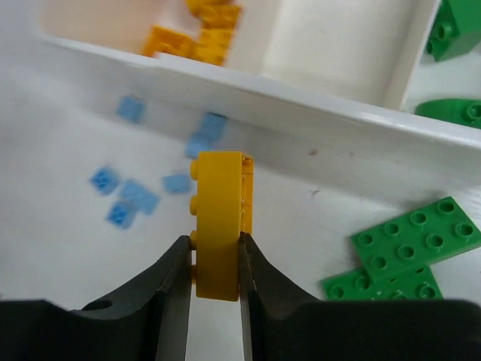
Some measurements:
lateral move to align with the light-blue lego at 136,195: 0.064 metres left
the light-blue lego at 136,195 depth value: 0.245 metres
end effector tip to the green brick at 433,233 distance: 0.124 metres
